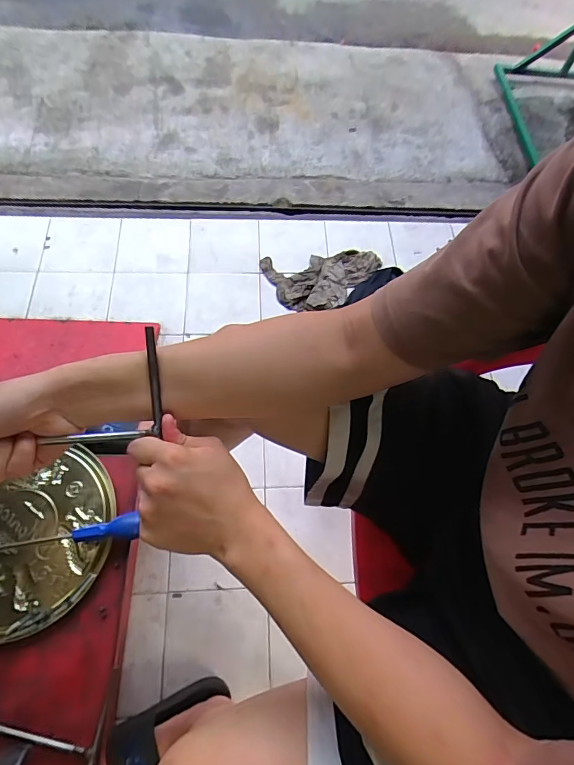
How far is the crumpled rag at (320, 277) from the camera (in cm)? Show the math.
Edges: (260, 273), (382, 263)
Actual size ~ 33.5 cm
Size in the image = sqrt((382 - 260)**2 + (273 - 263)**2) = 122 px
Focal length ~ 430 px
Distance from the camera = focal length * actual size / size in the image = 430 * 33.5 / 122 = 118.1 cm
